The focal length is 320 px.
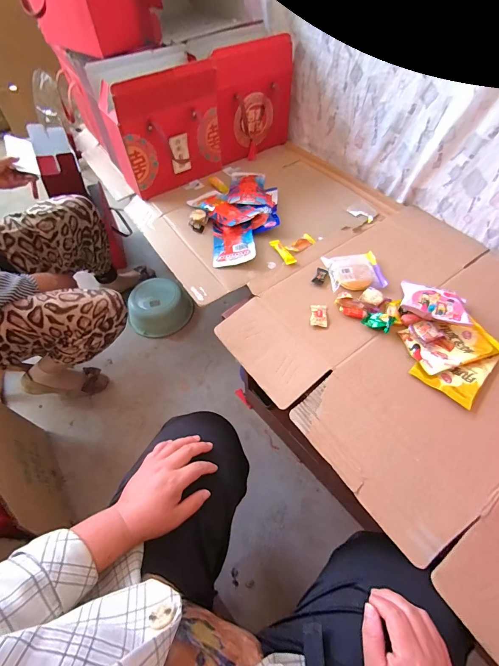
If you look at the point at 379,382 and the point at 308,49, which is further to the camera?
the point at 308,49

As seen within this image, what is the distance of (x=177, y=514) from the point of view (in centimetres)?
44.5

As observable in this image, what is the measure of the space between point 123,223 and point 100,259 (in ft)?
1.479

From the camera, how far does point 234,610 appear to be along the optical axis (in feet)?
2.439

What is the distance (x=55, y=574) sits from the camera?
0.348 m

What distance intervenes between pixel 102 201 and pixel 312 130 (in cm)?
89.4

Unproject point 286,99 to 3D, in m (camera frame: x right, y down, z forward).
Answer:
(0.107, -0.682, 0.923)

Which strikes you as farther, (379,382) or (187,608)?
(379,382)

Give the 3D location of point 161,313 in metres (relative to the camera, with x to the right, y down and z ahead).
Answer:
(-0.325, -0.071, 1.160)

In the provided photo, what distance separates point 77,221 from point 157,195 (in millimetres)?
228

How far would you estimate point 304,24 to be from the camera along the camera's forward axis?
825mm

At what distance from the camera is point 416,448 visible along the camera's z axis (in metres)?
0.490

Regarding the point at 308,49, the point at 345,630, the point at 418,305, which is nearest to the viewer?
the point at 345,630

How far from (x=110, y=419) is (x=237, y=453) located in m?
0.627

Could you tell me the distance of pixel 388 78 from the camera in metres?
0.738

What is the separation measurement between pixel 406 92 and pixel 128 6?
0.660 m

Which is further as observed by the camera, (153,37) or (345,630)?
(153,37)

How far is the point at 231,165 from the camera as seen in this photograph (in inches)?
38.01

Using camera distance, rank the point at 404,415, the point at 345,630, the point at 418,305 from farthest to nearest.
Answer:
the point at 418,305 > the point at 404,415 > the point at 345,630

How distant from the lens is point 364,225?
78.7 centimetres

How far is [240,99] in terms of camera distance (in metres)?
0.848

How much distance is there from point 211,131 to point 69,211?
0.437 m

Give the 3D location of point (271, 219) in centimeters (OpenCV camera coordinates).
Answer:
(5.4, -27.8, 77.6)
